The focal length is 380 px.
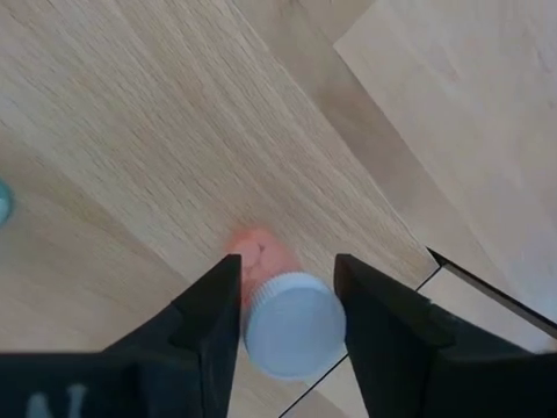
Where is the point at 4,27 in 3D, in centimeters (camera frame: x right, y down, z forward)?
(-8.7, -5.8, 11.4)

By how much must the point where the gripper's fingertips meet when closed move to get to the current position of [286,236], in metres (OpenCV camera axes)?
(-0.001, -0.007, 0.049)

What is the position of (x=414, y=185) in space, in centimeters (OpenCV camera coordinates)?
(7.9, -1.4, 22.3)

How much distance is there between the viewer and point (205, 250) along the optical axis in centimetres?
15.1

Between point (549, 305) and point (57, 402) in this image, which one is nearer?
point (57, 402)

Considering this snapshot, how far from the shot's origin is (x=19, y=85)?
0.12 m

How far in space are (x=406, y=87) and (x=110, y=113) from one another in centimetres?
15.3

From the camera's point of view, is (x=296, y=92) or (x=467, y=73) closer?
(x=296, y=92)

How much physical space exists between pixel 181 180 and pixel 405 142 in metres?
0.13

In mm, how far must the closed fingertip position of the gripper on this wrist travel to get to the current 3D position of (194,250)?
55

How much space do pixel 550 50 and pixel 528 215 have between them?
100 millimetres

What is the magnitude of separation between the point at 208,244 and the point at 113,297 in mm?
43

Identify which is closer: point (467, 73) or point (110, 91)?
point (110, 91)

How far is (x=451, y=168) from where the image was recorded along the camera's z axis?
227 mm

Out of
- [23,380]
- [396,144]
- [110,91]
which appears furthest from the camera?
[396,144]

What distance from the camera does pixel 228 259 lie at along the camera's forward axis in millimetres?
98

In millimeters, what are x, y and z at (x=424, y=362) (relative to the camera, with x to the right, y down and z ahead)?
(25, 26, 66)

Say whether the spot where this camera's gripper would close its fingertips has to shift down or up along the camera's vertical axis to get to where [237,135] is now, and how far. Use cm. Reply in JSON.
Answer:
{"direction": "up", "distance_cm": 4.7}

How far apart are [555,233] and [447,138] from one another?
115 millimetres

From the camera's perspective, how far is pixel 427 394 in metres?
0.07

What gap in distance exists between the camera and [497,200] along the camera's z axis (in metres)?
0.24

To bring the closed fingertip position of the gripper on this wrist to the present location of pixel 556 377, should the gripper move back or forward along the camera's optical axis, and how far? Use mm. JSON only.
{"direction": "back", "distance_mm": 69}

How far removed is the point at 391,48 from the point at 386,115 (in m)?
0.03

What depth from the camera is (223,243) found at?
5.99 inches

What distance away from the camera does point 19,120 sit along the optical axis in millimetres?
121

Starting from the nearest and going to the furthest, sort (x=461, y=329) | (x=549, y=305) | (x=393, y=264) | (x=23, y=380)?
(x=23, y=380), (x=461, y=329), (x=393, y=264), (x=549, y=305)

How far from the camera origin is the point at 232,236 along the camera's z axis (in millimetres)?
152
